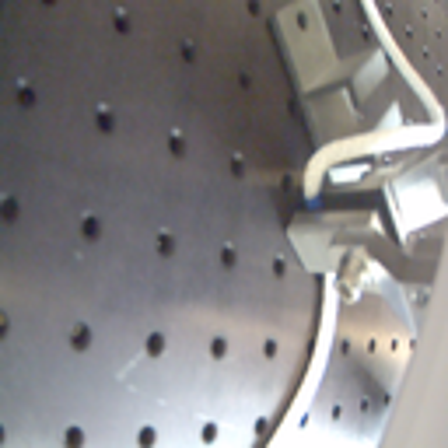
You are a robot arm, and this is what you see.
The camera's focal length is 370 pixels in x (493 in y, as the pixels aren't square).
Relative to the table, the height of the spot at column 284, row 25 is 0.000 m.
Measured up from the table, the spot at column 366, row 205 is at 0.034 m.
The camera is 0.107 m above the table.
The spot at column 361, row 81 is 0.028 m above the table.
